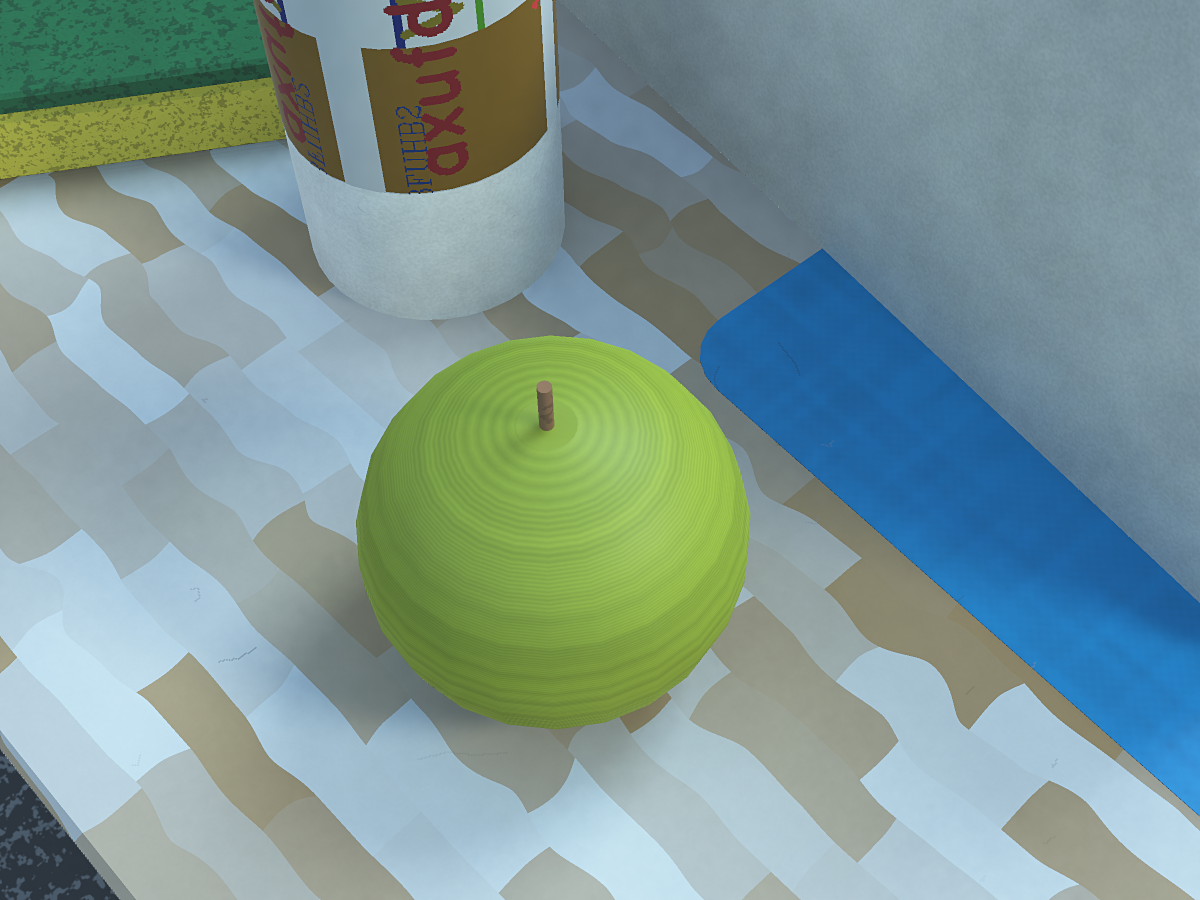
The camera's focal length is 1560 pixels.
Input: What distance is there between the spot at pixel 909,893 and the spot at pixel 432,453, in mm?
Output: 114
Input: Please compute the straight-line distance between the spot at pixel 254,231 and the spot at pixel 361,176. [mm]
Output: 61
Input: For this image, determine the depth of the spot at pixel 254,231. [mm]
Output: 368
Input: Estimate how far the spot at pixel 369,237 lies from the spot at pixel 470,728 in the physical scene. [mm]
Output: 108
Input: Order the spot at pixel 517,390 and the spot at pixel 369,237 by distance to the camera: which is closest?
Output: spot at pixel 517,390
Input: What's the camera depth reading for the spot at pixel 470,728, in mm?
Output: 294
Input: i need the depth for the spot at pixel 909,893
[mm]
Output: 275
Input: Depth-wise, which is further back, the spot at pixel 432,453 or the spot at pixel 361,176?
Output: spot at pixel 361,176
